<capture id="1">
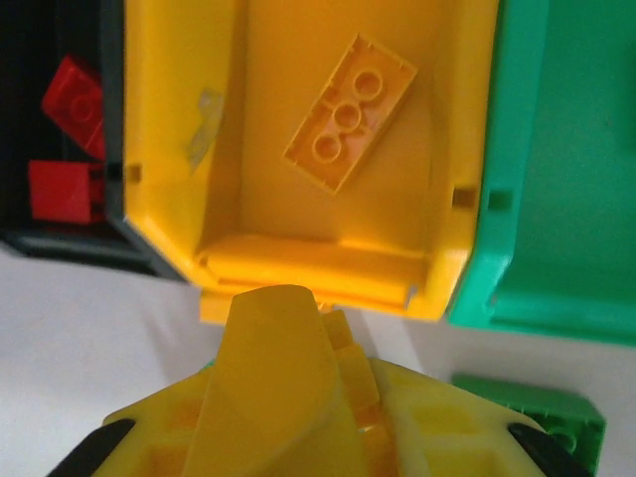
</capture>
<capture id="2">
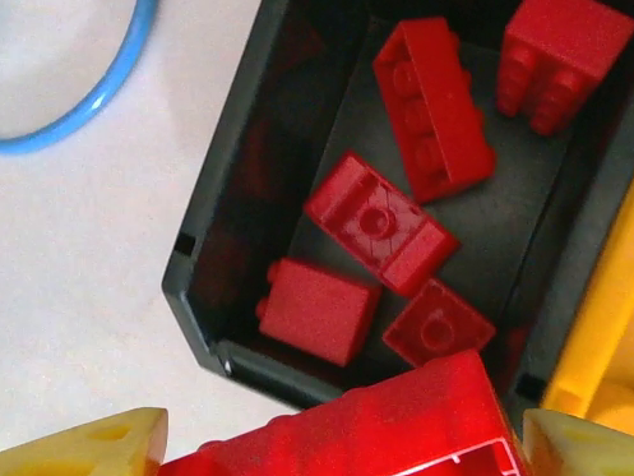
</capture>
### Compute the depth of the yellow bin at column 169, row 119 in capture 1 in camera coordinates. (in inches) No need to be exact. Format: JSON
{"value_in": 6}

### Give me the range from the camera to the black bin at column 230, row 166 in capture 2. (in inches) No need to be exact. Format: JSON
{"value_in": 6}

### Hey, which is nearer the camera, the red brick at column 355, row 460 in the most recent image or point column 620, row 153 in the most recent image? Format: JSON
{"value": "red brick at column 355, row 460 in the most recent image"}

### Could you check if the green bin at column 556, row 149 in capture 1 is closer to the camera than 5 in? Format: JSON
{"value": false}

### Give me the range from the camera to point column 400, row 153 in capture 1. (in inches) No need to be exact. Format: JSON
{"value_in": 7}

